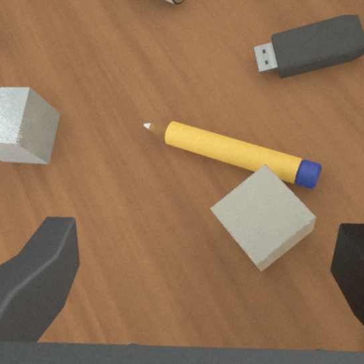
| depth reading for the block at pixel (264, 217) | 16 centimeters |
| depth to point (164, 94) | 22 centimeters |
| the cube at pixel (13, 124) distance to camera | 20 centimeters |
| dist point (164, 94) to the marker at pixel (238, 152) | 6 centimeters |
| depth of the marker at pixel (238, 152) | 19 centimeters |
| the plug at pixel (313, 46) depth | 19 centimeters |
